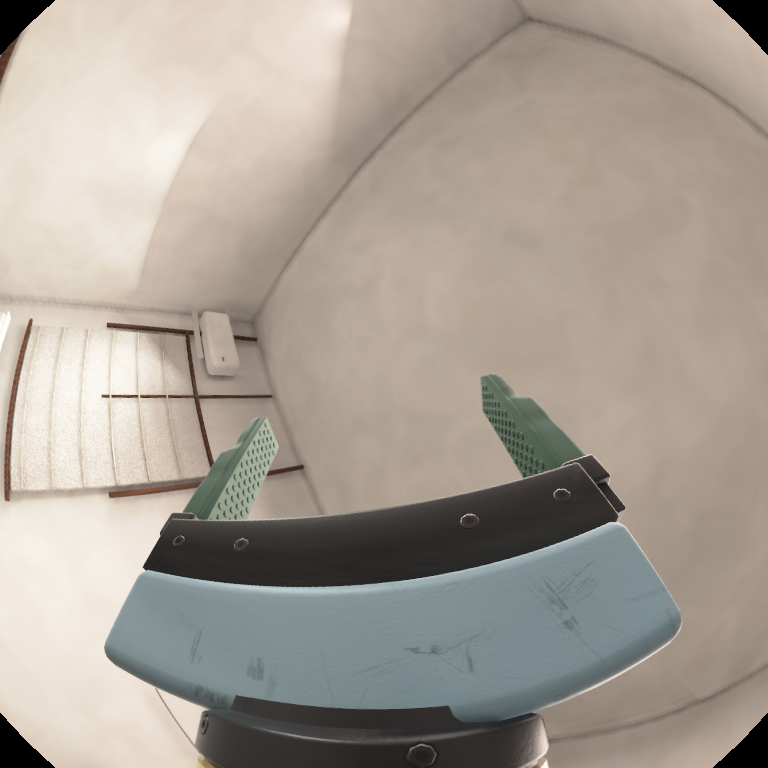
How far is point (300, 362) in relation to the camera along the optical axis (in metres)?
2.288

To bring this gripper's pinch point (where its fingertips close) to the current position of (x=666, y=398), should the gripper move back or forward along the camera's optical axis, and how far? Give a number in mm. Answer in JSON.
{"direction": "forward", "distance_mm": 708}

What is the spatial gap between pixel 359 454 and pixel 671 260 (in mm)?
2006

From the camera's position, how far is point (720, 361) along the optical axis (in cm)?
68.6

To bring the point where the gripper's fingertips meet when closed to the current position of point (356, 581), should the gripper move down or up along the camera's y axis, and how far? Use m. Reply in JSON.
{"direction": "down", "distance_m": 0.020}

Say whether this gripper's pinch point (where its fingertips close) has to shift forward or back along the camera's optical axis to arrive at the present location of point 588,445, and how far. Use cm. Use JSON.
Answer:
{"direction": "forward", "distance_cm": 92.4}

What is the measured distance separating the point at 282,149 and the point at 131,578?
2733 millimetres

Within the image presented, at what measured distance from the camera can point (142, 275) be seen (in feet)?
5.666

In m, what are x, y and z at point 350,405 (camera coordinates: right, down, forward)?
(-0.215, 0.138, 1.940)

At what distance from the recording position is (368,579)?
0.153 ft

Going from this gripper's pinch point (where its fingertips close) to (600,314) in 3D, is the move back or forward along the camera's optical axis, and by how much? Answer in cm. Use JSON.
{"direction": "forward", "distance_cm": 89.5}

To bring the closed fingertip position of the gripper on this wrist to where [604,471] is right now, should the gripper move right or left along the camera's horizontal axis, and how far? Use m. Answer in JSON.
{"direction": "right", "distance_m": 0.067}

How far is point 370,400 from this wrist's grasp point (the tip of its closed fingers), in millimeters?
1687

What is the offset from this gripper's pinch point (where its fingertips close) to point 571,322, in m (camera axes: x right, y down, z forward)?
(0.819, -0.282, 0.980)

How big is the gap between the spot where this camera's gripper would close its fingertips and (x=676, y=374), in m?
1.373

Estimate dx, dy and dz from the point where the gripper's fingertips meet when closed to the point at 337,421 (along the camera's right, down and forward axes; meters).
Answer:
(-0.306, 0.236, 1.863)

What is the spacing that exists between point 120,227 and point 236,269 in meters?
1.066

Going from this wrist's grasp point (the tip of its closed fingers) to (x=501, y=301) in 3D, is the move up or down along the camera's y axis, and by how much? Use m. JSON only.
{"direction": "up", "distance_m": 0.407}

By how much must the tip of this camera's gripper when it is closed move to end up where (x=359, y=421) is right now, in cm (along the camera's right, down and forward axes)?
(-14.8, 21.9, 173.7)

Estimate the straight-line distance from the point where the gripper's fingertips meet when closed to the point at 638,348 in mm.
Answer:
1328
